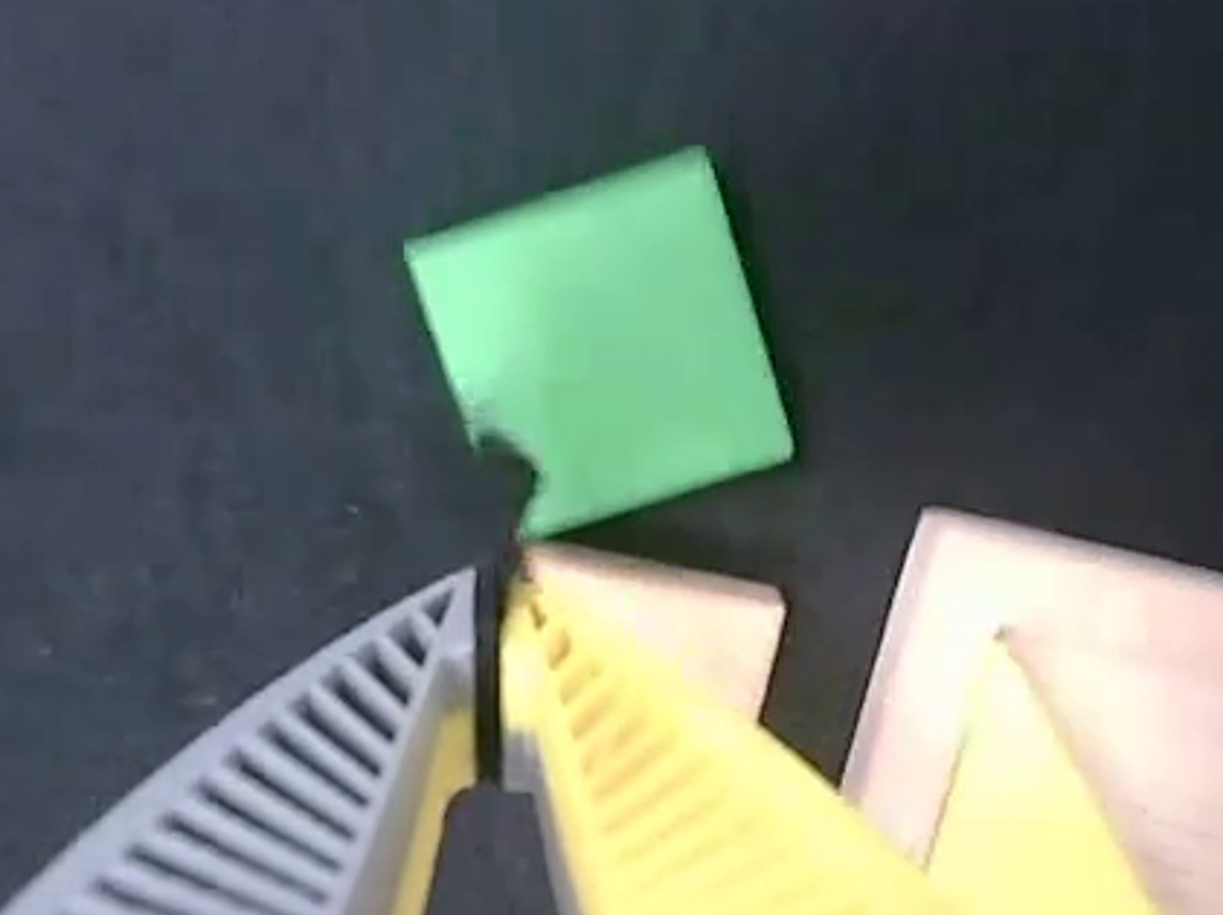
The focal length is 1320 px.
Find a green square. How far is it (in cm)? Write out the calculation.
Position in the image: (594, 320)
Edges: (554, 196), (649, 501)
Apparent size = √((649 - 554)² + (501 - 196)²) = 319 px
True size ≈ 3.5 cm
Depth = focal length × true size / apparent size = 1320 × 3.5 / 319 = 14.5 cm
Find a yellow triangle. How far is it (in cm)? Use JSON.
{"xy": [1050, 896], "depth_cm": 15.6}
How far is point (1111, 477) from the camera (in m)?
0.15
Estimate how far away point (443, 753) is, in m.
0.11
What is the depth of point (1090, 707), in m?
0.15
